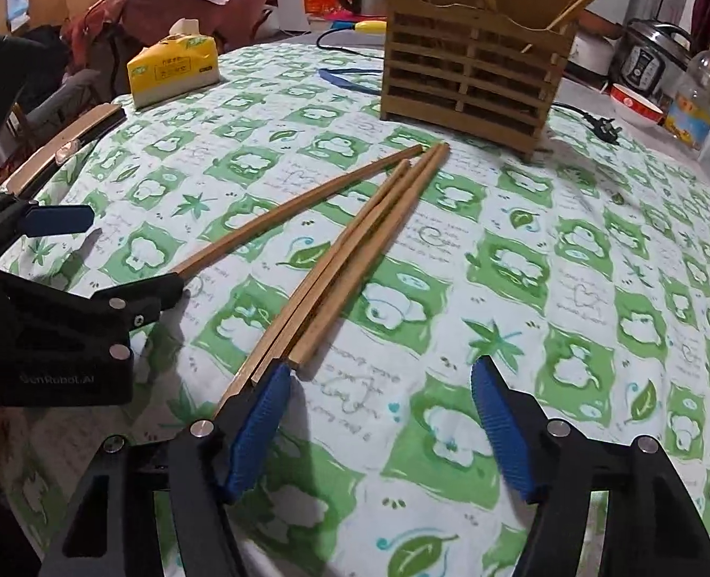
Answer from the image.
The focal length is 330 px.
Prompt: Checking: how far is point <541, 431> from my camera right now?
A. 6.6 centimeters
B. 4.5 centimeters
Response: A.

Prompt: From this vantage point, how far off is the yellow tissue pack at <174, 68>?
A. 13.4 centimeters
B. 28.6 centimeters
C. 19.6 centimeters
Response: B.

Prompt: Please tell me the depth of point <144, 397> as seen from the camera.
A. 11.2 centimeters
B. 30.4 centimeters
C. 6.8 centimeters
D. 18.4 centimeters
Response: A.

Prompt: What is the depth value of the slatted wooden utensil holder at <470, 66>?
A. 19.8 centimeters
B. 33.1 centimeters
C. 55.3 centimeters
D. 11.9 centimeters
Response: A.

Prompt: Depth of point <601, 169> from the viewer?
A. 23.8 centimeters
B. 13.3 centimeters
Response: A.

Prompt: what is distance of point <429, 380> to the camera
A. 12.4 centimeters
B. 20.9 centimeters
Response: A.

Prompt: Camera distance of point <380, 193>?
A. 18.9 centimeters
B. 11.7 centimeters
Response: A.

Prompt: what is distance of point <152, 163> to the camera
A. 45.0 centimeters
B. 93.7 centimeters
C. 195.0 centimeters
D. 21.6 centimeters
Response: D.

